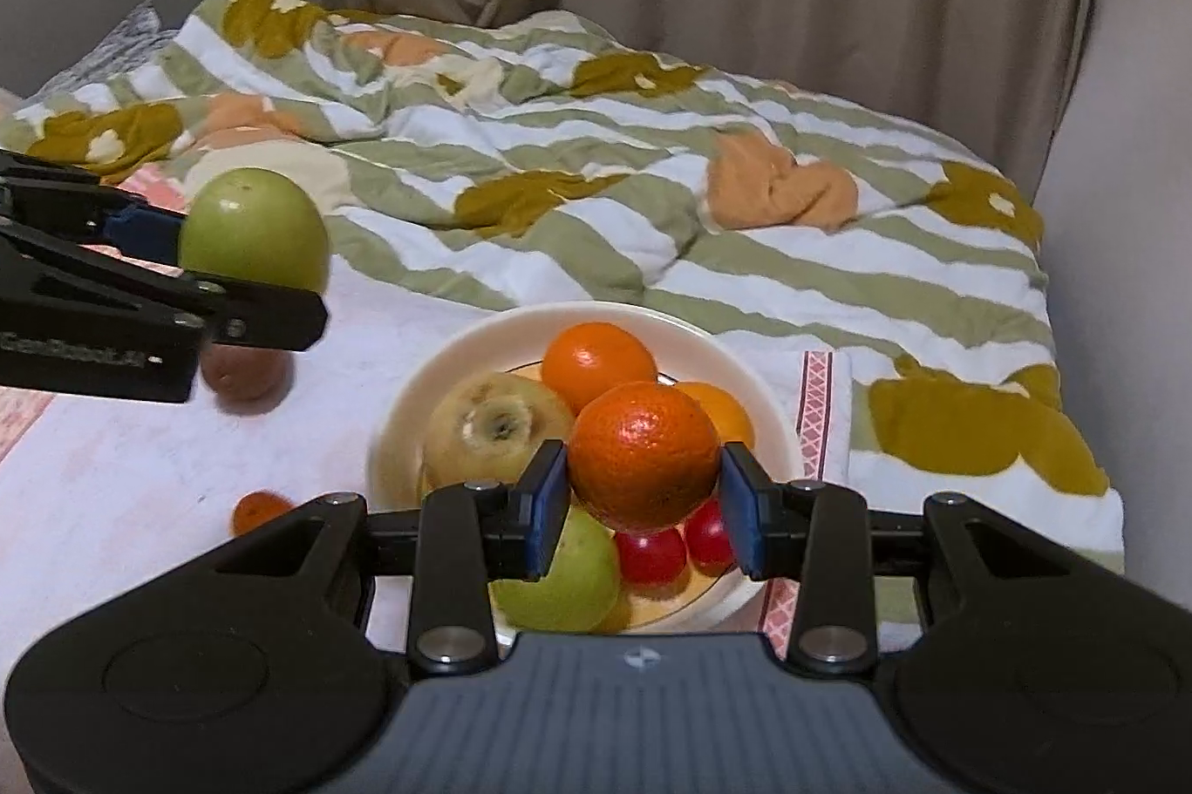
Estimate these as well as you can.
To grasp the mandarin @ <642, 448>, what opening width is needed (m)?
0.03 m
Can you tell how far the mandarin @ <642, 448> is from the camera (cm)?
13 cm
